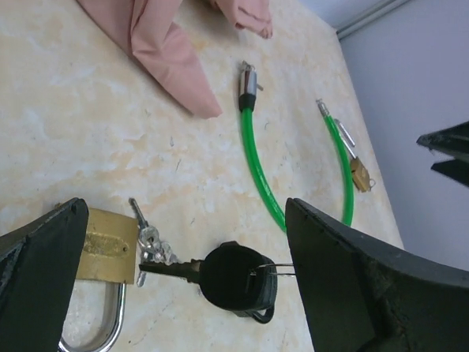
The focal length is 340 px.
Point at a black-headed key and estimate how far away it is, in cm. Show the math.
Location: (237, 284)
Edge pixels: (203, 295), (227, 242)
Size in the image = sqrt((227 - 203)**2 + (295 - 242)**2) = 58 px
Physical size ~ 2.7 cm
Depth = focal length * physical size / size in the image = 340 * 2.7 / 58 = 15.8 cm
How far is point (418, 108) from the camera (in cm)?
76.3
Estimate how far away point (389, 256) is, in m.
0.08
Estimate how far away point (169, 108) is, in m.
0.36
